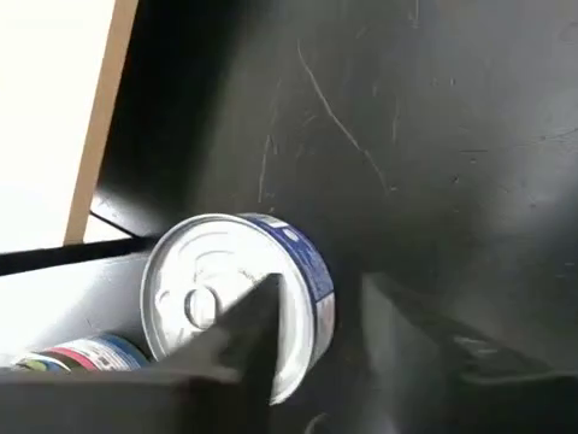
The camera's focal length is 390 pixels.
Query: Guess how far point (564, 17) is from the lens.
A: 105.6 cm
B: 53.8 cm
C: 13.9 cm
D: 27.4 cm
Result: C: 13.9 cm
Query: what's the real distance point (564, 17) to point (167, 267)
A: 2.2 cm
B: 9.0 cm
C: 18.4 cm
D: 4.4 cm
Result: C: 18.4 cm
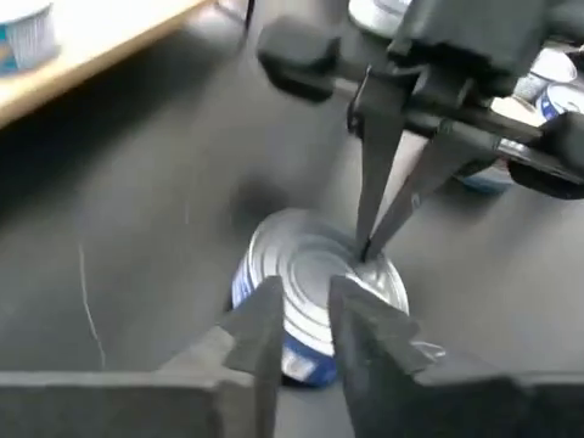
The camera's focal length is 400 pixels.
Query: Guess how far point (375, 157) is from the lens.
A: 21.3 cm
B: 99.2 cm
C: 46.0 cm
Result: A: 21.3 cm
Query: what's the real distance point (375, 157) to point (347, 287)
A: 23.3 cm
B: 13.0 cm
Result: B: 13.0 cm
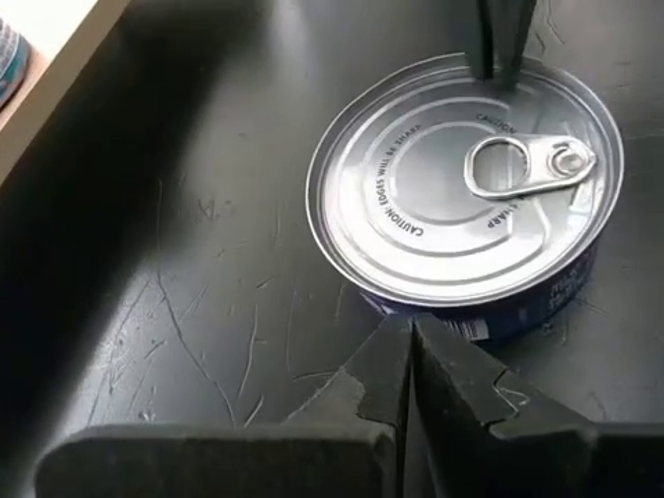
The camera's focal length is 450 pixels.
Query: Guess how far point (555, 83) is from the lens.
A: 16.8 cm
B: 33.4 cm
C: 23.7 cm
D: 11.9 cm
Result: D: 11.9 cm
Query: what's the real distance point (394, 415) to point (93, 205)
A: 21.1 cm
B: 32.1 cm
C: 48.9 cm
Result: A: 21.1 cm
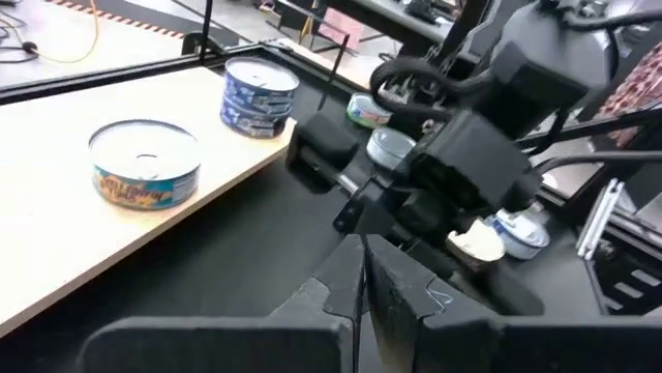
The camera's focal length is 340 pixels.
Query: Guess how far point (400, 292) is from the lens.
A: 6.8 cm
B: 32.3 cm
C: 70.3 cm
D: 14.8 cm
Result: A: 6.8 cm
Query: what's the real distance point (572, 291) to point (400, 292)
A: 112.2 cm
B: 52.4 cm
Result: B: 52.4 cm
